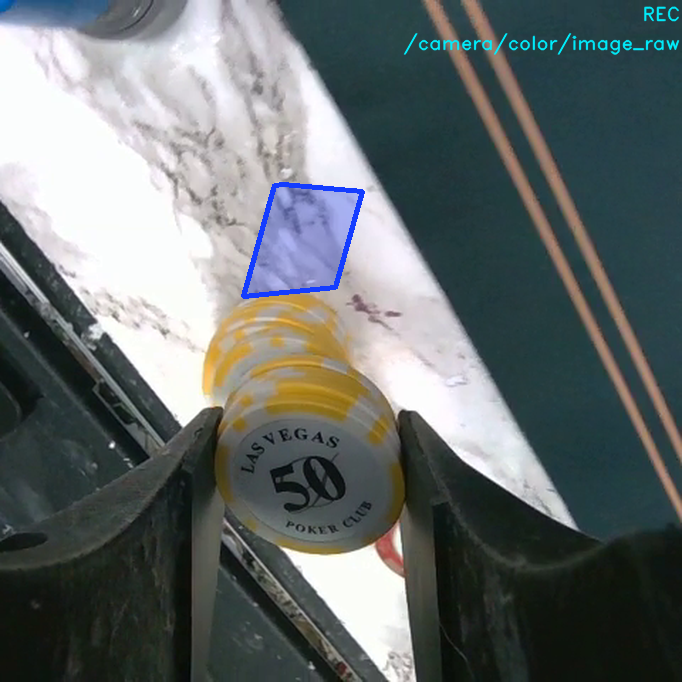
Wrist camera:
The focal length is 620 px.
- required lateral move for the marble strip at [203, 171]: Left
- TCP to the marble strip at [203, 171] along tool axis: 5.9 centimeters
